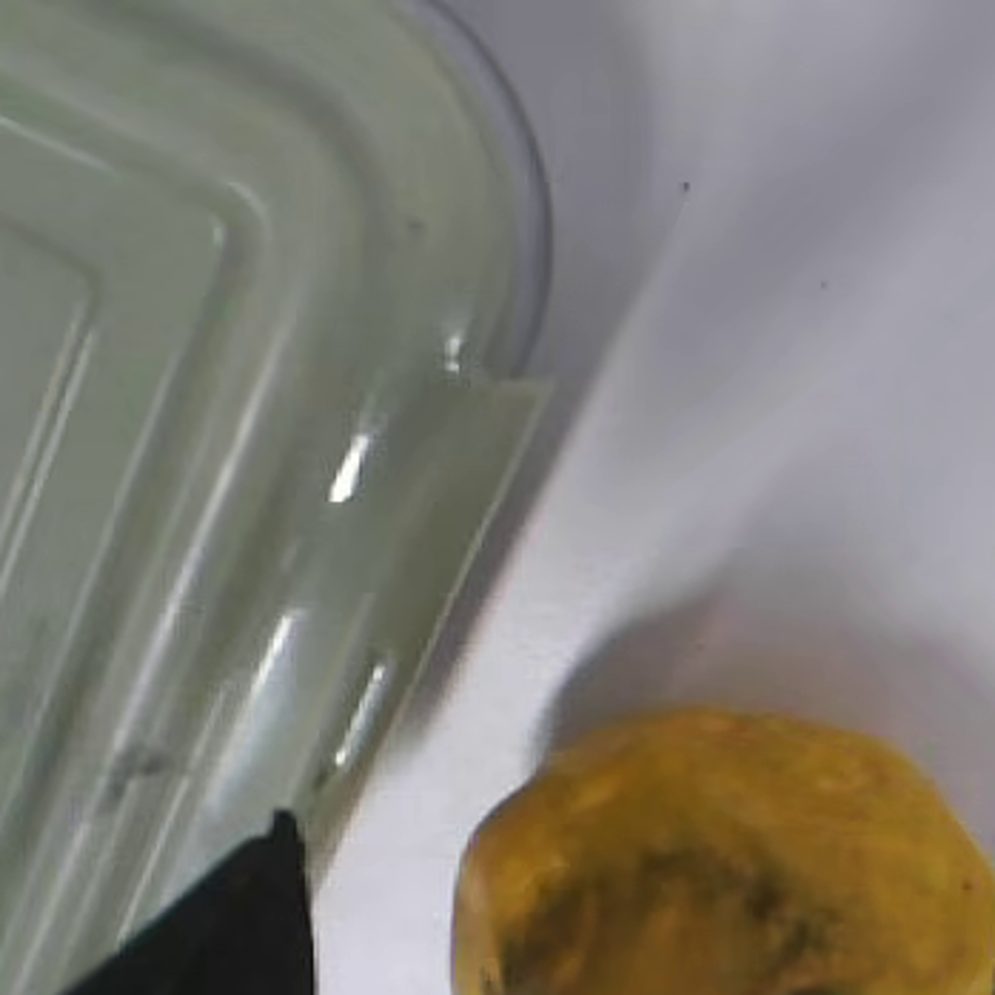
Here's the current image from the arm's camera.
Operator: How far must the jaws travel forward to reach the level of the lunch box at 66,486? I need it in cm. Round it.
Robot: About 10 cm
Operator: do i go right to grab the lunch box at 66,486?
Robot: No
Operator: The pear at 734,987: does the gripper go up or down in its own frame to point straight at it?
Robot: Down
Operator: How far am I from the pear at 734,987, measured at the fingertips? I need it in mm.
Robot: About 43 mm
